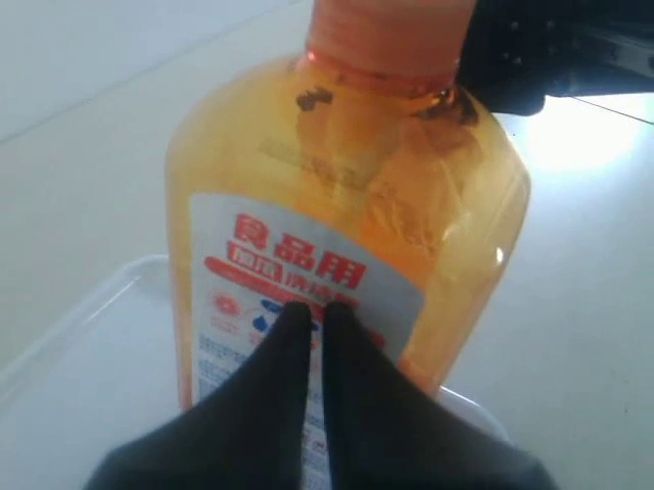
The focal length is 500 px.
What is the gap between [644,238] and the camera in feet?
1.356

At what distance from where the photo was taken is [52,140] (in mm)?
421

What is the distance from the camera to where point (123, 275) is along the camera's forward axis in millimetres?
325

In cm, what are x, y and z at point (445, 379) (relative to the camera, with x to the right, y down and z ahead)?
(6.9, 9.0, 28.9)

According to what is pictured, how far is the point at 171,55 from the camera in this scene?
0.552 m

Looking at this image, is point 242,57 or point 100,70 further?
point 242,57

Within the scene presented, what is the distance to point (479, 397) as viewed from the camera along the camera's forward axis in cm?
29.0

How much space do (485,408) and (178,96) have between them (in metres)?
0.390

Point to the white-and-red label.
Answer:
[297,276]

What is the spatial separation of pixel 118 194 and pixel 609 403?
0.356 m

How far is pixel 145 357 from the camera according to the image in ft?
0.933

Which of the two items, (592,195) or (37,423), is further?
(592,195)

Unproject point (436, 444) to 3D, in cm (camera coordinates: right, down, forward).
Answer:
(1.5, 2.9, 6.7)

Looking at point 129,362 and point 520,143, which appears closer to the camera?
point 129,362

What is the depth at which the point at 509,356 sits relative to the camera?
314 mm

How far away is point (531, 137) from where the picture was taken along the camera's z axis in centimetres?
51.6

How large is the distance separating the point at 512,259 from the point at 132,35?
402 millimetres

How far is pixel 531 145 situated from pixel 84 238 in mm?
412
